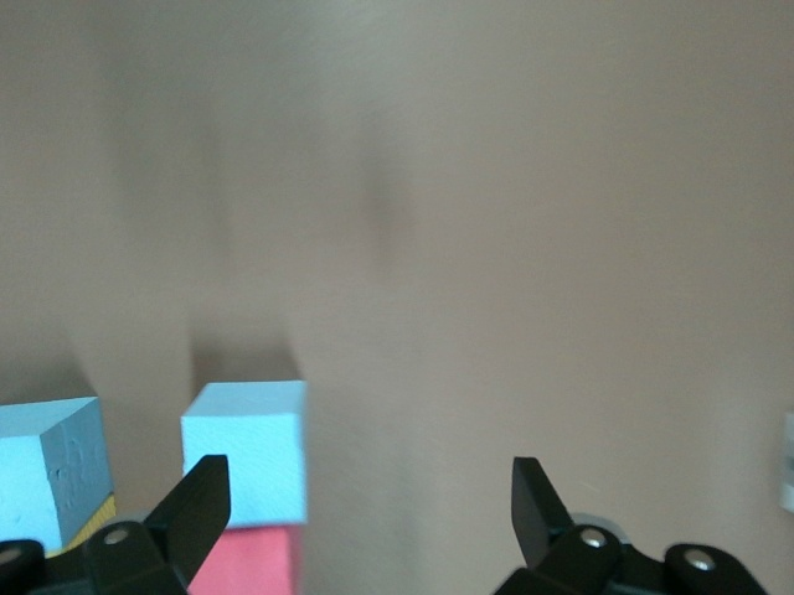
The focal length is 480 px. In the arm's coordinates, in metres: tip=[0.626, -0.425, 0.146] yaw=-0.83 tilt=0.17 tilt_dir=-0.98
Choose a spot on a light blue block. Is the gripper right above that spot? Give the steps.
Light blue block: at (249, 422)
Where the gripper would land: (346, 375)
Offset right in the image ≈ -0.052 m
Offset up in the image ≈ -0.005 m
Image right, in the arm's axes = (cos(yaw), sin(yaw)) = (cos(-0.83), sin(-0.83)) = (0.675, -0.738)
Image up, in the arm's axes = (-sin(yaw), cos(yaw)) = (0.738, 0.675)
Move = offset right * image right + offset up * image up = -0.052 * (0.675, -0.738) + (-0.005) * (0.738, 0.675) = (-0.039, 0.035) m
Target = tip + move = (0.626, -0.425) + (-0.039, 0.035) = (0.587, -0.390) m
Length of the move = sqrt((-0.039)^2 + 0.035^2) = 0.052 m
Lined up (within 0.02 m)? 0.052 >= 0.02, so no
